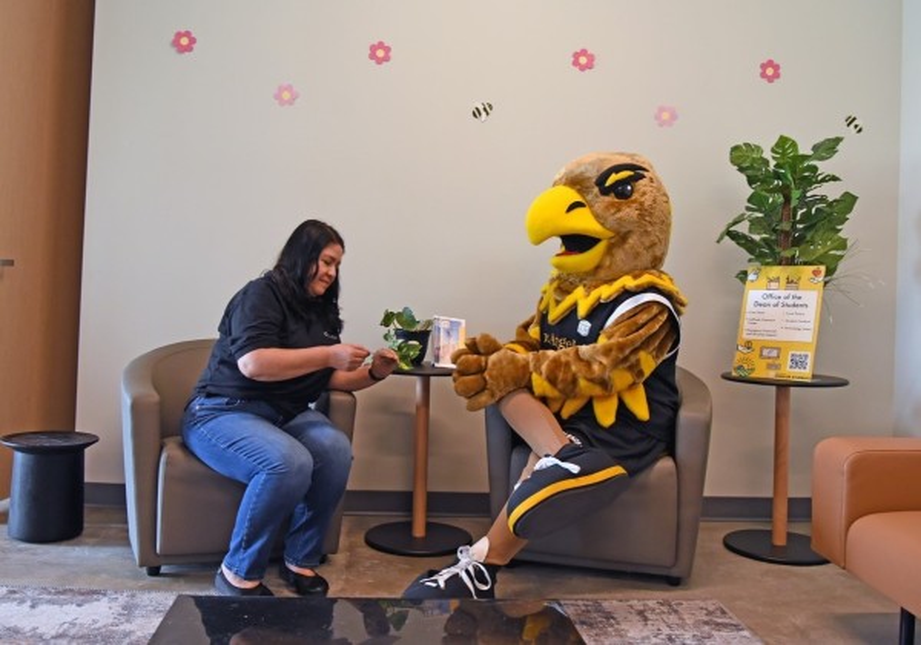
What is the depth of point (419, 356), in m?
2.669
